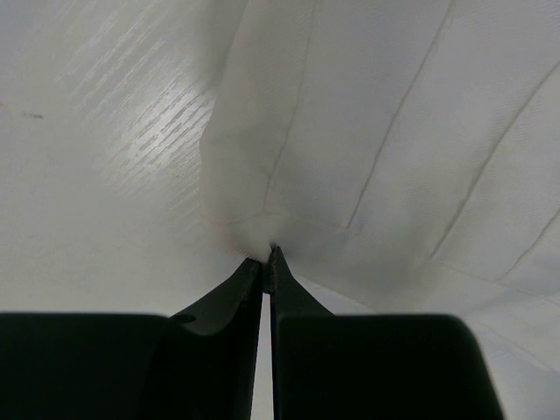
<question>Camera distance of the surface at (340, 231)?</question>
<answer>That's 5.7 in.</answer>
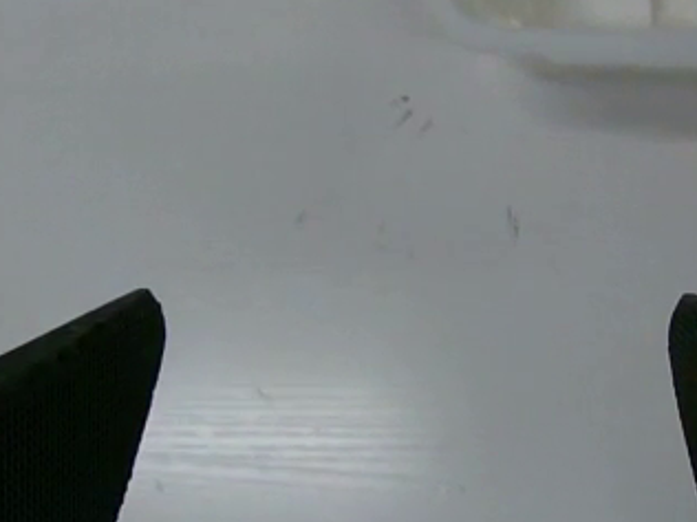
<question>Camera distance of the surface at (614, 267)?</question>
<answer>That's 17.1 in.</answer>
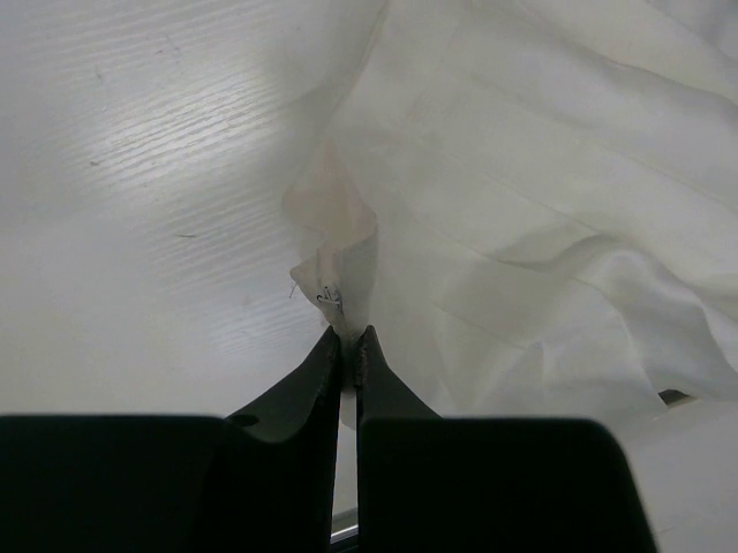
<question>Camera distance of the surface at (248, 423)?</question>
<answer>That's 2.7 in.</answer>
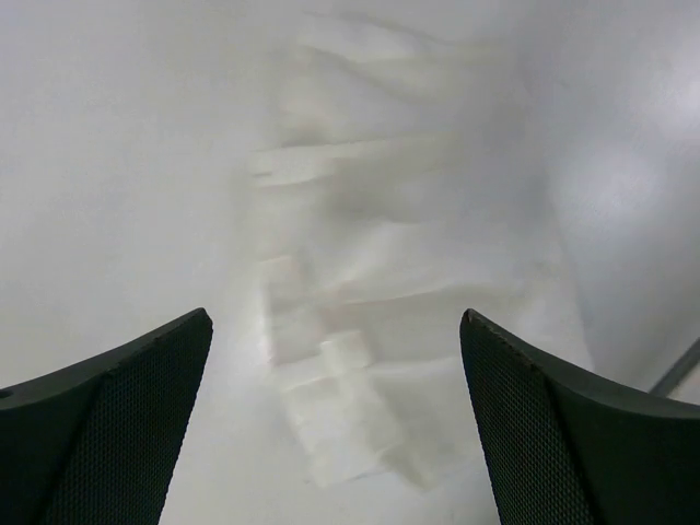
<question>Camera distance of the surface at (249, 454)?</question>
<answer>That's 14.3 in.</answer>
